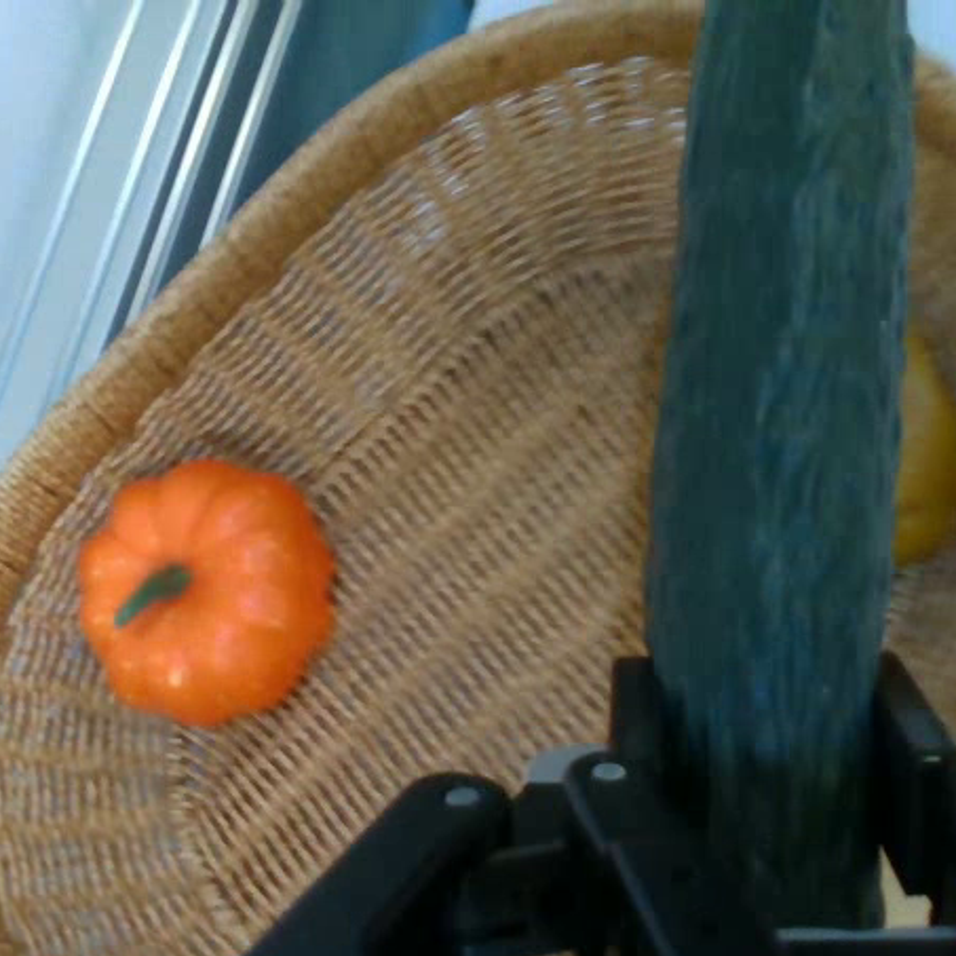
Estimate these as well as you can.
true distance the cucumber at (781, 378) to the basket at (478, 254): 27.3 centimetres.
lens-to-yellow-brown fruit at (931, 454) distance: 32.2 centimetres.
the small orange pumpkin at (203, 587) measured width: 7.5 centimetres.
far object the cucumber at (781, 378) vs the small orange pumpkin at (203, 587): The small orange pumpkin.
